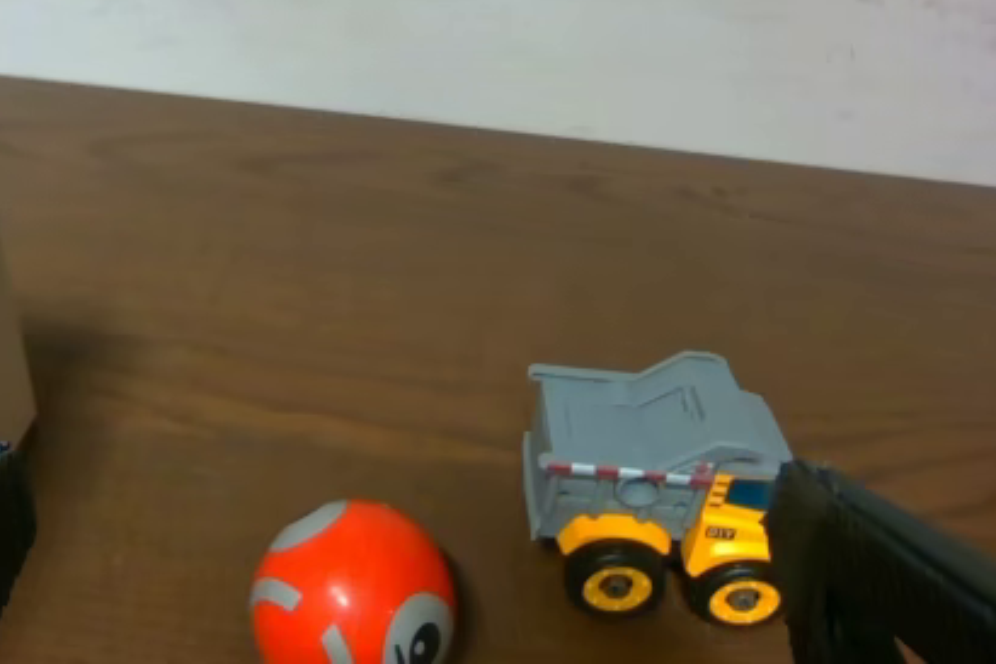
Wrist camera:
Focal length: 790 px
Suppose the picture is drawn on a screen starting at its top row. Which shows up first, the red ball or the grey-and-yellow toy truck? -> The grey-and-yellow toy truck.
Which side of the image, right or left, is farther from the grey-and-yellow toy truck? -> Left.
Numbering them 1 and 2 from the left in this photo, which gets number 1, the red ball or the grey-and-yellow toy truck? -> The red ball.
